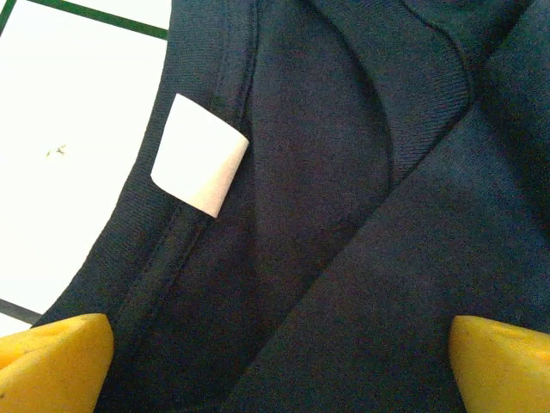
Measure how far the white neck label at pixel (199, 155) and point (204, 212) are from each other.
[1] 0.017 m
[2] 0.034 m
[1]
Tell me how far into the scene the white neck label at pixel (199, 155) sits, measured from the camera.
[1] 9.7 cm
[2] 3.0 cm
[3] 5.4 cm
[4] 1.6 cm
[1]
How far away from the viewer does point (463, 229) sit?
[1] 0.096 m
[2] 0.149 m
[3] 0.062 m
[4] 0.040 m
[1]
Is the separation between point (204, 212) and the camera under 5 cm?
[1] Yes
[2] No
[2]
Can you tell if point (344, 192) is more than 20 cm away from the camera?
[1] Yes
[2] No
[2]
